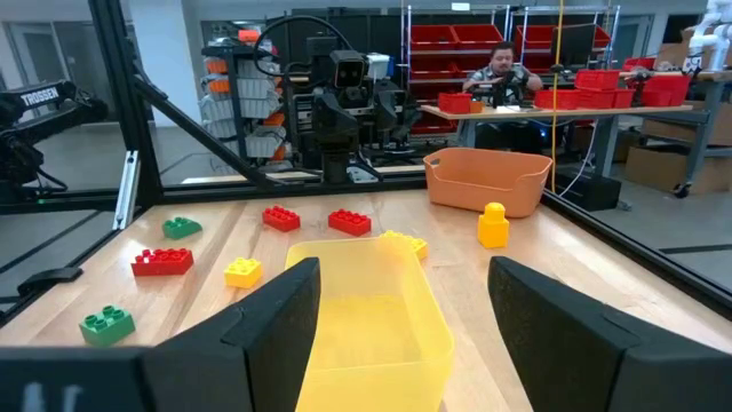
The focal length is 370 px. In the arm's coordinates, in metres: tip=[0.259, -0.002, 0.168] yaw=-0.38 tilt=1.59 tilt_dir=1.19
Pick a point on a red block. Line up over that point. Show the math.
Red block: at (161, 262)
Where the gripper would land: below the picture
Error right in the picture ≈ -0.269 m
Error up in the picture ≈ 0.306 m
Picture right, in the arm's axes = (cos(yaw), sin(yaw)) = (cos(-0.38), sin(-0.38)) = (0.929, -0.371)
Picture up, in the arm's axes = (-sin(yaw), cos(yaw)) = (0.371, 0.929)
Move = error right · picture right + error up · picture up = -0.269 · (0.929, -0.371) + 0.306 · (0.371, 0.929) = (-0.136, 0.384) m
Target = tip + move = (0.259, -0.002) + (-0.136, 0.384) = (0.123, 0.382) m
Length of the move = √((-0.136)² + 0.384²) = 0.407 m
Lined up to begin with (within 0.02 m)? 0.407 ≥ 0.02, so no
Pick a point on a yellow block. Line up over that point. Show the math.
Yellow block: at (243, 274)
Where the gripper would land: below the picture
Error right in the picture ≈ -0.158 m
Error up in the picture ≈ 0.274 m
Picture right, in the arm's axes = (cos(yaw), sin(yaw)) = (cos(-0.38), sin(-0.38)) = (0.929, -0.371)
Picture up, in the arm's axes = (-sin(yaw), cos(yaw)) = (0.371, 0.929)
Move = error right · picture right + error up · picture up = -0.158 · (0.929, -0.371) + 0.274 · (0.371, 0.929) = (-0.045, 0.313) m
Target = tip + move = (0.259, -0.002) + (-0.045, 0.313) = (0.214, 0.311) m
Length of the move = √((-0.045)² + 0.313²) = 0.316 m
Lined up to begin with (within 0.02 m)? 0.316 ≥ 0.02, so no
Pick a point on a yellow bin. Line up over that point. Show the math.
Yellow bin: at (397, 382)
Where the gripper would land: below the picture
Error right in the picture ≈ 0.004 m
Error up in the picture ≈ 0.087 m
Picture right, in the arm's axes = (cos(yaw), sin(yaw)) = (cos(-0.38), sin(-0.38)) = (0.929, -0.371)
Picture up, in the arm's axes = (-sin(yaw), cos(yaw)) = (0.371, 0.929)
Move = error right · picture right + error up · picture up = 0.004 · (0.929, -0.371) + 0.087 · (0.371, 0.929) = (0.036, 0.079) m
Target = tip + move = (0.259, -0.002) + (0.036, 0.079) = (0.295, 0.077) m
Length of the move = √(0.036² + 0.079²) = 0.087 m
Lined up to begin with (within 0.02 m)? 0.087 ≥ 0.02, so no
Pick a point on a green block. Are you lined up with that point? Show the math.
Green block: at (105, 326)
Where the gripper would land: below the picture
Error right in the picture ≈ -0.258 m
Error up in the picture ≈ 0.185 m
Picture right, in the arm's axes = (cos(yaw), sin(yaw)) = (cos(-0.38), sin(-0.38)) = (0.929, -0.371)
Picture up, in the arm's axes = (-sin(yaw), cos(yaw)) = (0.371, 0.929)
Move = error right · picture right + error up · picture up = -0.258 · (0.929, -0.371) + 0.185 · (0.371, 0.929) = (-0.171, 0.268) m
Target = tip + move = (0.259, -0.002) + (-0.171, 0.268) = (0.088, 0.266) m
Length of the move = √((-0.171)² + 0.268²) = 0.318 m
Lined up (within 0.02 m)? 0.318 ≥ 0.02, so no
